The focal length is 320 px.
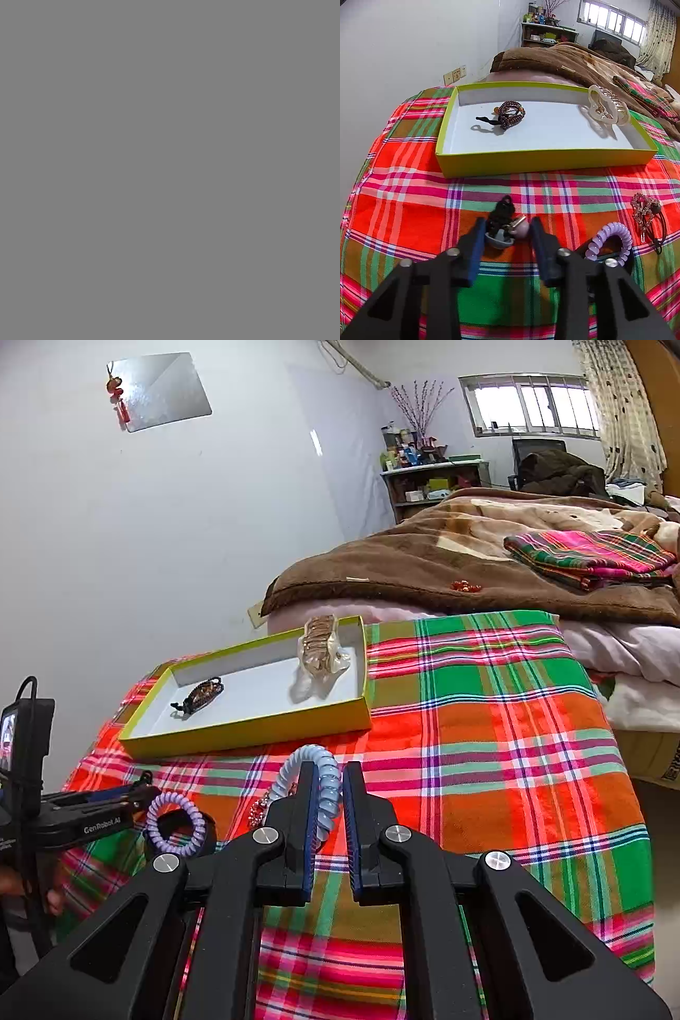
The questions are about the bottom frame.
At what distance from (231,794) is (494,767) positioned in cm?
19.9

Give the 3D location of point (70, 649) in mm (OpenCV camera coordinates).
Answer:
(-799, -99, 706)

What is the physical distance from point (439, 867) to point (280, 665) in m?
0.335

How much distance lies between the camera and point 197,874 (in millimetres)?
63

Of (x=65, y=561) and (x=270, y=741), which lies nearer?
(x=270, y=741)

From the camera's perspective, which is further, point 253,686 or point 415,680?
point 253,686

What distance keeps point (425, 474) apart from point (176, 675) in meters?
2.286

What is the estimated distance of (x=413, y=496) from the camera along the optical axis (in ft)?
6.627

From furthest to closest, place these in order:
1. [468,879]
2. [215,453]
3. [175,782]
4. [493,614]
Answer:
1. [215,453]
2. [493,614]
3. [175,782]
4. [468,879]

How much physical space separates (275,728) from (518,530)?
0.835 metres

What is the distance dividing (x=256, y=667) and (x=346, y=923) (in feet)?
1.033

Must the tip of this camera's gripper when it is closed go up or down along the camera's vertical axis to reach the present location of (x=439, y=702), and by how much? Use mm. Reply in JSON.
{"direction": "up", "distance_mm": 22}

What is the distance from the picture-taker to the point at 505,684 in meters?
0.253

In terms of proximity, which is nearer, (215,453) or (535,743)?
(535,743)

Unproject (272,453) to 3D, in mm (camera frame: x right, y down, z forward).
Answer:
(-297, -1050, 1197)

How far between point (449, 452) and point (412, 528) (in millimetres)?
1964

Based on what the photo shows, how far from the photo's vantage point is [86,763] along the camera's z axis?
0.317m

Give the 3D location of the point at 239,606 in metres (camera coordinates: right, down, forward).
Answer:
(-0.401, -0.297, 1.223)

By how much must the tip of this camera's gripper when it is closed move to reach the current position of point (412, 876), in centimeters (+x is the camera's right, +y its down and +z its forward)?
(2.1, 0.3, -6.6)

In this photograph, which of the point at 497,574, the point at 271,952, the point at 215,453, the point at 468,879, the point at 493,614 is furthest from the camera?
the point at 215,453

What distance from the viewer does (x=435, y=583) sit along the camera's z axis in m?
0.521

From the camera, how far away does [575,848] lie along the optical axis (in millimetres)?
127

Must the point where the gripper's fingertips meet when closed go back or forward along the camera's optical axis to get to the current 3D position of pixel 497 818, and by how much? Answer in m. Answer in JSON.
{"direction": "forward", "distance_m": 0.034}

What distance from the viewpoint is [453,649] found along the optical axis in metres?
0.311

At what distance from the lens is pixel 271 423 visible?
3.765ft

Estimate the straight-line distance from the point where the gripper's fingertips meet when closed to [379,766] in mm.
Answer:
104

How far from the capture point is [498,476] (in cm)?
184.4
